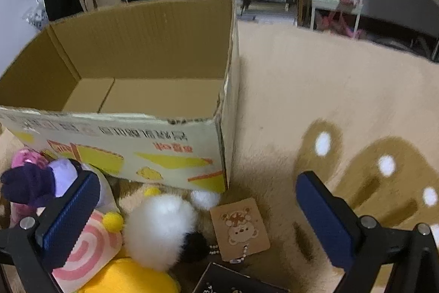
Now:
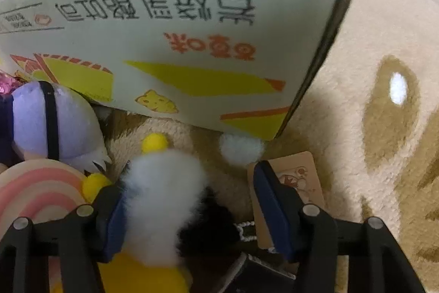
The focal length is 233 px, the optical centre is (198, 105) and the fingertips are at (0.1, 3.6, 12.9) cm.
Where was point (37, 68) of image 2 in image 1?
[67, 150]
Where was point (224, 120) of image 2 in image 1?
[190, 181]
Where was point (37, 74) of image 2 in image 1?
[65, 153]
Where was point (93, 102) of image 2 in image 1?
[106, 174]
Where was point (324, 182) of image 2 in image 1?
[264, 215]
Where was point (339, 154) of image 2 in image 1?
[275, 196]
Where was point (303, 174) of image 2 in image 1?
[248, 211]
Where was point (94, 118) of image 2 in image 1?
[107, 184]
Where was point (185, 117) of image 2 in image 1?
[167, 181]
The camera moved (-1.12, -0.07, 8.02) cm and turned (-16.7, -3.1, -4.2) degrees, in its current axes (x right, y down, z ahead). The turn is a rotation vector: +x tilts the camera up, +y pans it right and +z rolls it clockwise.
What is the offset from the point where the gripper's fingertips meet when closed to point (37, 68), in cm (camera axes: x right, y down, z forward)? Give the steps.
Match in image 1: (67, 150)
Lens distortion: too large to triangulate
Depth by eye ≈ 12.0 cm
Right of the camera ≈ -10.1 cm
Down from the camera ≈ -2.3 cm
Offset = (right, down, depth) - fingertips = (-10.1, -2.3, 12.0) - (0.1, 3.6, 12.9) = (-10.2, -5.9, -0.9) cm
Is that point where the fingertips would close? no
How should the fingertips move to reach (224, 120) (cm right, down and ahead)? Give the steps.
Match in image 1: (190, 181)
Lens distortion: small
Corrected for the turn = (190, 181) rotated by (16.7, 3.1, 4.2) degrees = (200, 110)
Shift in x = 200 - 224 = -24 px
Pixels from centre = 200 - 198 = 2 px
Depth = (focal length · move right - pixels from centre · move ahead) / shift = (233 · (-1.12) - 2 · 8.02) / (-24) = (-260.96 - 16.04) / (-24) = -277 / (-24) = 11.5 cm
Right of the camera = (x - centre x) · depth / focal length = (224 - 198) · 11.5 / 233 = 1.3 cm
Down from the camera = (y - centre y) · depth / focal length = (120 - 105) · 11.5 / 233 = 0.7 cm
Offset = (right, down, depth) - fingertips = (1.3, 0.7, 11.5) - (0.1, 3.6, 12.9) = (1.2, -2.9, -1.4) cm
Is that point where the fingertips would close? no
